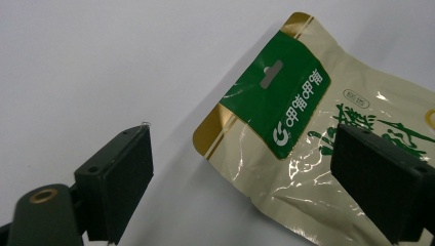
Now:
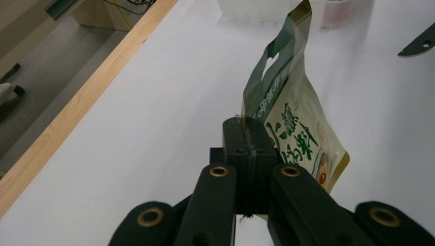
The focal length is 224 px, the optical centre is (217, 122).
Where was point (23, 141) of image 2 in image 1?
out of view
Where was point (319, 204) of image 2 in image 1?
on the gripper
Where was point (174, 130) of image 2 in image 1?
[176, 14]
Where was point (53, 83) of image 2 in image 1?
out of view
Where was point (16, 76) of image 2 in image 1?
out of view
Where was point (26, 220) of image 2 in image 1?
out of view
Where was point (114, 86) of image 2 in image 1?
out of view
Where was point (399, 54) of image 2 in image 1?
out of view
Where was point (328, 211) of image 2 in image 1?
on the gripper
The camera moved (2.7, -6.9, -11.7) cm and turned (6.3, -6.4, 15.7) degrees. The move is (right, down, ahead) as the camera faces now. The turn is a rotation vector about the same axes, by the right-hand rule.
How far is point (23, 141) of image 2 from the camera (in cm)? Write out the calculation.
Same point in image 1: out of view, so can't triangulate
Estimated depth ≈ 125.9 cm
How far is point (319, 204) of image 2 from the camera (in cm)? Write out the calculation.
Same point in image 1: it moves with the camera, so can't triangulate
Estimated depth ≈ 5.7 cm
